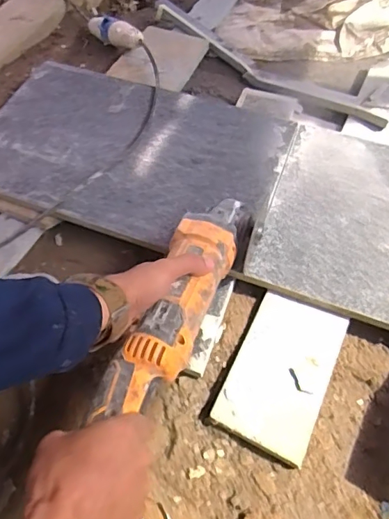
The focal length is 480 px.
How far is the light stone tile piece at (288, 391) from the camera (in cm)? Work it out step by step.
Edge pixels: (304, 303), (254, 444)
True span ~ 17.2 cm
Span in the image = sqrt((304 - 254)**2 + (444 - 303)**2) = 150 px
Distance = focal length * true span / span in the image = 480 * 17.2 / 150 = 55.0 cm
